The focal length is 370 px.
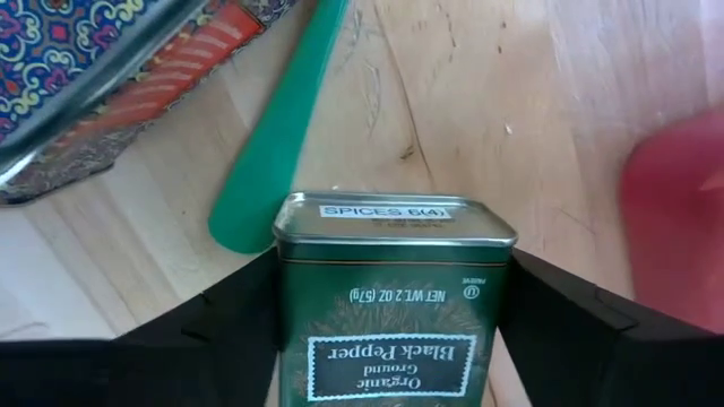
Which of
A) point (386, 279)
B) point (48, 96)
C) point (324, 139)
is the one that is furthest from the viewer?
point (324, 139)

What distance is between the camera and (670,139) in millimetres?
108

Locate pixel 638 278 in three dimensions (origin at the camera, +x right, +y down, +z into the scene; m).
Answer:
(0.098, 0.027, 0.128)

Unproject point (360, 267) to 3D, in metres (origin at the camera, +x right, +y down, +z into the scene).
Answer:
(0.000, 0.015, 0.083)

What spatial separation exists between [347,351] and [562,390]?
4.6cm

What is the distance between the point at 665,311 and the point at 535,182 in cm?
6.6

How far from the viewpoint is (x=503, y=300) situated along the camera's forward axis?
92 mm

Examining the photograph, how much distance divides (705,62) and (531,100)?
53 millimetres

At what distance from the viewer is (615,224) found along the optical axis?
12.2cm

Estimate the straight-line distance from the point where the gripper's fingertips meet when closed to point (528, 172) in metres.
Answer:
0.050

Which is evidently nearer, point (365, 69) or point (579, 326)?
point (579, 326)

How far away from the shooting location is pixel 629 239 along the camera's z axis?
0.124 m

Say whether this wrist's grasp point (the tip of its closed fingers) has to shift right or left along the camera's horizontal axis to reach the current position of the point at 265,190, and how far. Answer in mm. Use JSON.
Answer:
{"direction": "left", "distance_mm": 39}

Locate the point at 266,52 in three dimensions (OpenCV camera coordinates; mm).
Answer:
(-25, -40, 97)

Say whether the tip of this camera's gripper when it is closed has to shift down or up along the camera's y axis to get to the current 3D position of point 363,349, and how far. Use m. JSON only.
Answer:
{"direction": "down", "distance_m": 0.018}

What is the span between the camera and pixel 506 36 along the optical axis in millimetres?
101

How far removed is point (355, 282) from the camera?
8.4 cm

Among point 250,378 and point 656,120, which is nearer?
point 250,378

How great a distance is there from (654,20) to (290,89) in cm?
10.4

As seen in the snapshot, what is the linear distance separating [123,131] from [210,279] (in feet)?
0.177

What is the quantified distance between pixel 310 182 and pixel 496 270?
0.056 meters

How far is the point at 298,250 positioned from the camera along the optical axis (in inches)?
3.18

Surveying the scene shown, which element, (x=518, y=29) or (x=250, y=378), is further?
(x=518, y=29)

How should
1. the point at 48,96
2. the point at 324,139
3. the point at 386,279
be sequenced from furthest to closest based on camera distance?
the point at 324,139, the point at 386,279, the point at 48,96

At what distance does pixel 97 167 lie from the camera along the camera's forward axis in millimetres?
90

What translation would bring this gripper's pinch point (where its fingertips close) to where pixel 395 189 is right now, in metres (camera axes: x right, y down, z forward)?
(0.000, -0.022, 0.003)

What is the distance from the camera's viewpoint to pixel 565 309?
7.0cm
